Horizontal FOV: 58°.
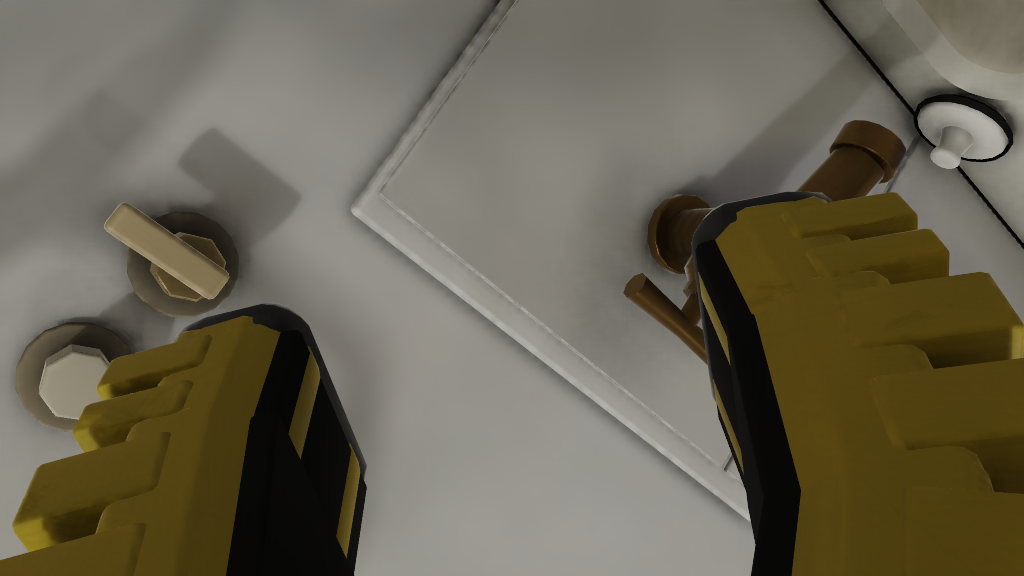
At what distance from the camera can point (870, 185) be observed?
0.305 metres

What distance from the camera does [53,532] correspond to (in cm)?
9.1

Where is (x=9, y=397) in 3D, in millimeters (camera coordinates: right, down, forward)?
(-150, 33, 276)

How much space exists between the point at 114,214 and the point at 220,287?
0.117 ft

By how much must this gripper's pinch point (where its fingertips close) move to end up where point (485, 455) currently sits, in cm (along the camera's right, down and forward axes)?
(-1.1, 4.9, 23.0)

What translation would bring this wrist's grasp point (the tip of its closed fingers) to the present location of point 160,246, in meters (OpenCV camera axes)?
(-0.103, -0.026, 0.149)

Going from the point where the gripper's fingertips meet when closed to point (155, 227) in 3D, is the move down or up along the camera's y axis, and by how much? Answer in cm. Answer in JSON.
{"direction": "up", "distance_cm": 3.1}

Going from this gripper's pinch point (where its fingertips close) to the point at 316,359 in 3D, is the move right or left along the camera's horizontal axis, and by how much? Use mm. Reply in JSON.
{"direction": "left", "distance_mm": 27}

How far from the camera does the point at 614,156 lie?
0.354 meters

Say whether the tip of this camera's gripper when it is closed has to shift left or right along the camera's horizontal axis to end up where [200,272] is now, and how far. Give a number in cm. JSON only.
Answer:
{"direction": "left", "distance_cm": 9.3}

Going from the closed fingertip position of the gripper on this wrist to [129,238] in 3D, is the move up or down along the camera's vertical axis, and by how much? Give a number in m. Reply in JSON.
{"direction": "up", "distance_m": 0.028}

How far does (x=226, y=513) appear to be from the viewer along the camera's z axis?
0.088 m

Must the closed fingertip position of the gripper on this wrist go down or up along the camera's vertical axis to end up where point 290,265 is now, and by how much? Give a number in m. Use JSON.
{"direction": "up", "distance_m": 0.022}

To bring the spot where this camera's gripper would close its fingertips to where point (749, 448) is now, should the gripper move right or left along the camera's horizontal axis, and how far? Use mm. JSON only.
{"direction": "right", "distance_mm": 21}

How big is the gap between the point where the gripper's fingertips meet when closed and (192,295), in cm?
18.9

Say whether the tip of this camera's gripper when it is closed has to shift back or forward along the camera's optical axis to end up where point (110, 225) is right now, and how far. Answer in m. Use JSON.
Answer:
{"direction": "forward", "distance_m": 0.143}

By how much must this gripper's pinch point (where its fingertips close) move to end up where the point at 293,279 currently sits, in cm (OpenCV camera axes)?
(-7.5, -1.7, 19.3)

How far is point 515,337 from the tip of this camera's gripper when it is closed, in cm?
22.7
